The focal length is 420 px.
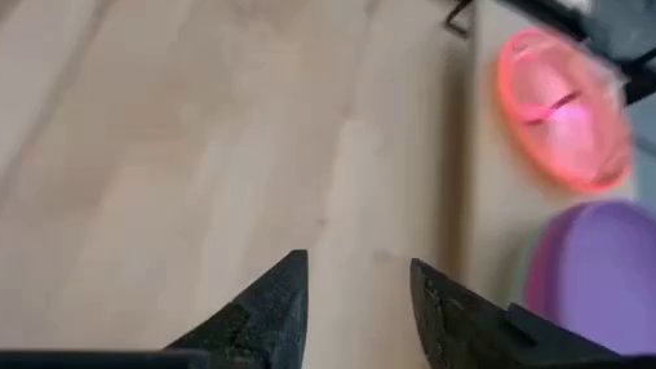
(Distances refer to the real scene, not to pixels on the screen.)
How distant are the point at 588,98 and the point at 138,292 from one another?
1.372 feet

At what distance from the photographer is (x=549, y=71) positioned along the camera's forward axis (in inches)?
15.48

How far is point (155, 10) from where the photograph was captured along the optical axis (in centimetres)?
29.6

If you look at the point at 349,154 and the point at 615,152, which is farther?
the point at 615,152

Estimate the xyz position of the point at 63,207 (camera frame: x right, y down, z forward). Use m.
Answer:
(-0.150, 0.013, 0.229)

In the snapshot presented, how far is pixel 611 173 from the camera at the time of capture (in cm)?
37.4

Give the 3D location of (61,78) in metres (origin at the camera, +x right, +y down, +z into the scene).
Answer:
(-0.165, -0.066, 0.252)

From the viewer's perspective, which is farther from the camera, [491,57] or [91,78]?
[491,57]

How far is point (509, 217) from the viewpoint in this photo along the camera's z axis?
31.8cm

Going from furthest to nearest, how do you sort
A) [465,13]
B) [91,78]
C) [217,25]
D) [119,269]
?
[465,13]
[217,25]
[91,78]
[119,269]

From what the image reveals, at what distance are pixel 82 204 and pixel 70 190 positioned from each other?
0.011 meters

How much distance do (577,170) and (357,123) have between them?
0.195 metres

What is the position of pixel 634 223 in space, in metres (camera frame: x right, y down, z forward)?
(0.216, 0.028, 0.300)

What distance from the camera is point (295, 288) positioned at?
82mm

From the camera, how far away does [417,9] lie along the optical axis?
16.63 inches

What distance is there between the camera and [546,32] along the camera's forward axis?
39.2 cm

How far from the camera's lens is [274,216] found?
28.4cm

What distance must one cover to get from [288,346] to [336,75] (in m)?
0.299

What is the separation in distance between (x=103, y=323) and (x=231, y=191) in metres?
0.107

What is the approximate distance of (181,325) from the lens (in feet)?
0.773

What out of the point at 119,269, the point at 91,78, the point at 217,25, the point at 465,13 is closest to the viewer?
the point at 119,269

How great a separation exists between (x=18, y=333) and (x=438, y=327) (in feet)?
0.715
